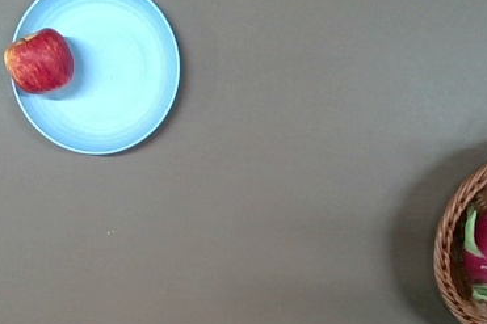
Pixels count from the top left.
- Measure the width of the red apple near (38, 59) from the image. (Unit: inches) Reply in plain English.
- The breadth of the red apple near (38, 59) is about 2.8 inches.
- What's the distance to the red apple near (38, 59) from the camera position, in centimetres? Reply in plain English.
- The red apple near (38, 59) appears at a camera distance of 54.6 centimetres.
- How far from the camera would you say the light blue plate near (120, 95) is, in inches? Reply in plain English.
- From the viewpoint of this photo, the light blue plate near (120, 95) is 24.0 inches away.
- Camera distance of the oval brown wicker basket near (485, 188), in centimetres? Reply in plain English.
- Measured from the camera, the oval brown wicker basket near (485, 188) is 57.3 centimetres away.
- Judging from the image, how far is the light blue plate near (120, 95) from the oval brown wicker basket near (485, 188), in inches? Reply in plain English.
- The 3D distance between the light blue plate near (120, 95) and the oval brown wicker basket near (485, 188) comes to 17.1 inches.
